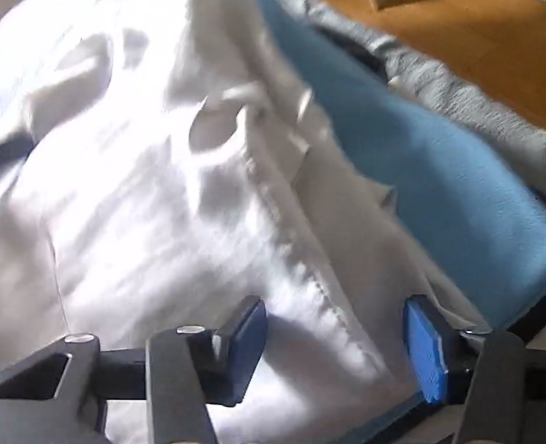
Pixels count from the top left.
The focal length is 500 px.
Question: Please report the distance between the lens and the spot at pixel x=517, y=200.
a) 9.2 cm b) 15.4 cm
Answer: b

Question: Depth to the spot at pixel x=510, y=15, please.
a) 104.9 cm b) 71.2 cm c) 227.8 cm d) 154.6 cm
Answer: a

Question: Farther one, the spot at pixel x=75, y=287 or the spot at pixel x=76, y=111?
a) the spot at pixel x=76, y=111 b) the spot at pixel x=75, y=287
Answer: a

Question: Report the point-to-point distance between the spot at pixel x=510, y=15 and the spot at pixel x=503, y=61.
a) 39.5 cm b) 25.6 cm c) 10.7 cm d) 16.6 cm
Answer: d

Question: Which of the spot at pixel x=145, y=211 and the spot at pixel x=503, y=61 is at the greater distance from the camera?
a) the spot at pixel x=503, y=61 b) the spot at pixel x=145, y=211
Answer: a

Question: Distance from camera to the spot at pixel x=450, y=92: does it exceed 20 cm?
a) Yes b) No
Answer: a

